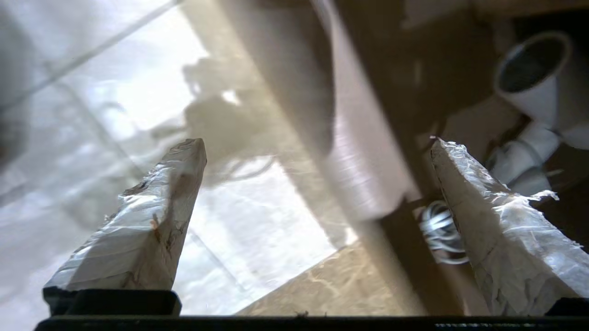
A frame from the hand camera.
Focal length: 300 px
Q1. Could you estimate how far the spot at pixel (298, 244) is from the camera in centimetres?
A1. 59 centimeters

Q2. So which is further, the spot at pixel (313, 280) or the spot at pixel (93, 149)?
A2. the spot at pixel (313, 280)

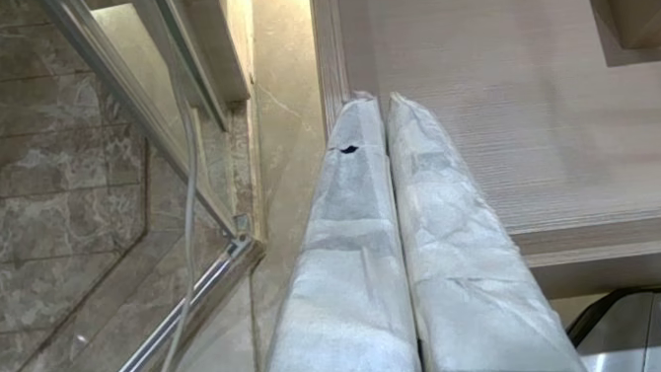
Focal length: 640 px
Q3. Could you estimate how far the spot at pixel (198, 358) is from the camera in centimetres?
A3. 70 centimeters

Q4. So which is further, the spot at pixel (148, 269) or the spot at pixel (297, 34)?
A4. the spot at pixel (297, 34)

